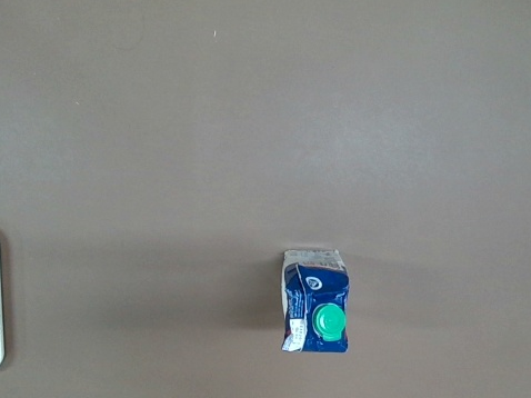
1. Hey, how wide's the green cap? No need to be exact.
3 centimetres
